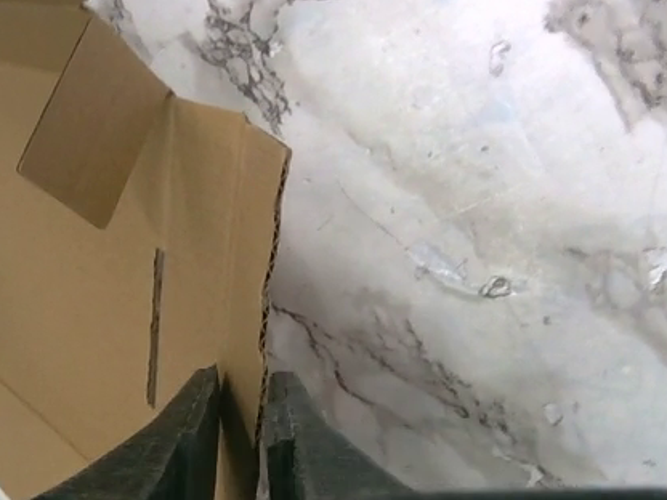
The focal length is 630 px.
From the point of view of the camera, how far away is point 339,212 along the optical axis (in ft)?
0.761

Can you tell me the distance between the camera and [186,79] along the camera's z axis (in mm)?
274

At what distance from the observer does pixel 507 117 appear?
8.59 inches

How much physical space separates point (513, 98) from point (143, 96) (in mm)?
126

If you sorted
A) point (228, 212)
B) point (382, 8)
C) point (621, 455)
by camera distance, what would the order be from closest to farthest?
point (228, 212) → point (621, 455) → point (382, 8)

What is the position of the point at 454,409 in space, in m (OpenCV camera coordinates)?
(0.038, 0.051, 0.200)

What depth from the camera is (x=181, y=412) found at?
108 millimetres

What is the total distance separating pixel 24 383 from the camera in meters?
0.236

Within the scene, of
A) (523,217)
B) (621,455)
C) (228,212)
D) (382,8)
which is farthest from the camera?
(382,8)

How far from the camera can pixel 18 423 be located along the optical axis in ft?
0.779

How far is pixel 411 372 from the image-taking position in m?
0.208

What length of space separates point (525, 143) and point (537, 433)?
92mm

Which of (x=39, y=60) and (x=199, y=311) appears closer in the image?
(x=199, y=311)

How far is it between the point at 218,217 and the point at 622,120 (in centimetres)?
13.4

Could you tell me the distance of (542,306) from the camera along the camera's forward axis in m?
0.199

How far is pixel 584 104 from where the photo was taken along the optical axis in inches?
8.28

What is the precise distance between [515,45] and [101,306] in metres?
0.161

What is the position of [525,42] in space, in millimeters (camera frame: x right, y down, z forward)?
(63, -68, 222)

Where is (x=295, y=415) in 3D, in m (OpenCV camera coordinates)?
(-0.007, 0.029, 0.108)

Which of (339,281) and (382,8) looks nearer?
(339,281)

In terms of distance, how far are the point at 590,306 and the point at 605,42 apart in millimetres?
85

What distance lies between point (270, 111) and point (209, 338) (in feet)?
0.417

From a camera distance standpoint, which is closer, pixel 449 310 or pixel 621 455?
pixel 621 455
